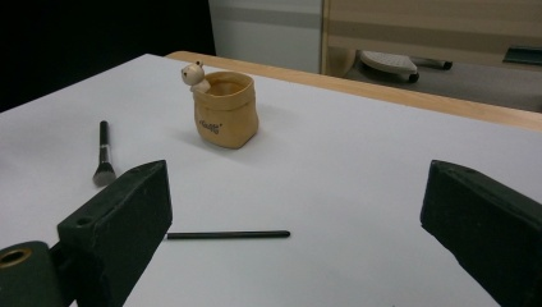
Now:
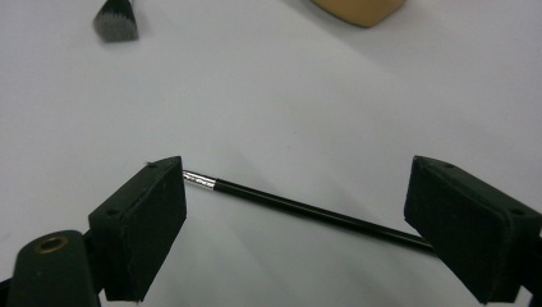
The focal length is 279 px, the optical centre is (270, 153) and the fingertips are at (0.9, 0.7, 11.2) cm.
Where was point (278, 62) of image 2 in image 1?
[195, 175]
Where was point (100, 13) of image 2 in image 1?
[96, 173]
